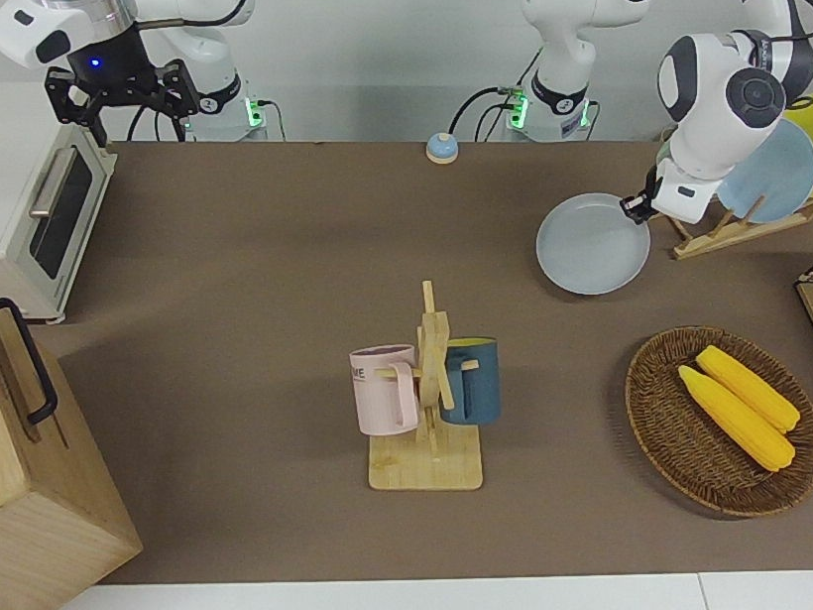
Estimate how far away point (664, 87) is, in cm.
80.5
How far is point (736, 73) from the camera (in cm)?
70.7
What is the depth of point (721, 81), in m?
0.716
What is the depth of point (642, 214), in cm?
98.2
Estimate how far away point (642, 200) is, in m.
0.927
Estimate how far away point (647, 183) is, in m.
0.903
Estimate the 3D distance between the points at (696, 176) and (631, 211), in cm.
14.7
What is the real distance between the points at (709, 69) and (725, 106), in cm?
6.5
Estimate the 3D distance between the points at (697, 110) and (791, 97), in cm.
13.5
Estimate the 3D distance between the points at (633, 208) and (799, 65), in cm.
28.4
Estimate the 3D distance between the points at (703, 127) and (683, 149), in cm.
5.6
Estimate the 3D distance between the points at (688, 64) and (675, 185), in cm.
15.7
